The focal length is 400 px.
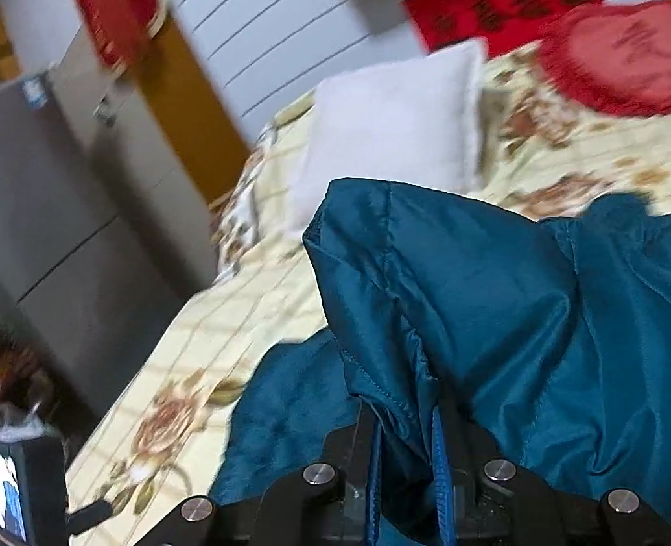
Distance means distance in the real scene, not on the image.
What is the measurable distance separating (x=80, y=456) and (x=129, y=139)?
1322mm

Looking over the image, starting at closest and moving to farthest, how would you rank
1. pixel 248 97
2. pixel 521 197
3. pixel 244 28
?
pixel 521 197 → pixel 244 28 → pixel 248 97

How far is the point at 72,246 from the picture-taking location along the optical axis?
115.8 cm

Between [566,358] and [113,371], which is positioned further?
[113,371]

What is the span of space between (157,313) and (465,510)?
154.4cm

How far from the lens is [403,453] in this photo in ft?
0.332

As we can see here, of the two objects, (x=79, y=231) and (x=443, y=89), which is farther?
(x=79, y=231)

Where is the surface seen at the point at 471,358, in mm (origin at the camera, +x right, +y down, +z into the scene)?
(42, 27, 119)

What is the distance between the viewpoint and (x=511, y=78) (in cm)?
77.0

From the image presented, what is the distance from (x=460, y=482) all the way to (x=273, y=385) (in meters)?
0.238

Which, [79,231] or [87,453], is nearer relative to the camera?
[87,453]

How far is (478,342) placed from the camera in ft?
0.393

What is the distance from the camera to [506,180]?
0.602 meters

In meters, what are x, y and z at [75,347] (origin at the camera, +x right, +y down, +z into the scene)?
(-0.860, 0.221, 1.094)

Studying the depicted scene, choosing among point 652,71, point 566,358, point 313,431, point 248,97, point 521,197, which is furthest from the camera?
point 248,97

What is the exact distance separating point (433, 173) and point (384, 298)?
57.2 cm

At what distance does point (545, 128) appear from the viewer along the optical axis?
70.4cm

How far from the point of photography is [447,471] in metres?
0.071

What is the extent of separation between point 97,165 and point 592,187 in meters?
1.932

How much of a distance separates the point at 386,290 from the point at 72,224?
55.61 inches

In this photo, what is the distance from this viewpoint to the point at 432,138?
0.658 m

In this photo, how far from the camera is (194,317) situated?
2.395ft

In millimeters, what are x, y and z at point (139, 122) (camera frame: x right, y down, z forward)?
(-806, -601, 1400)
